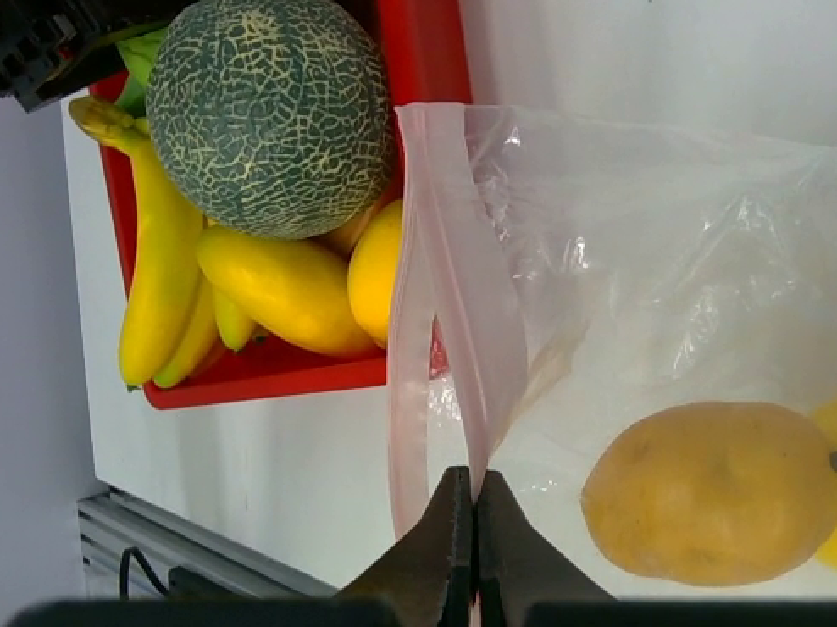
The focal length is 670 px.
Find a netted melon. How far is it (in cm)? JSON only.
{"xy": [266, 102], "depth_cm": 27.5}
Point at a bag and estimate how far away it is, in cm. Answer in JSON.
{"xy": [614, 275], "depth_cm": 34.9}
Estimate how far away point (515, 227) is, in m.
0.35
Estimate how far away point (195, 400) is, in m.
0.45
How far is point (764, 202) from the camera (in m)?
0.30
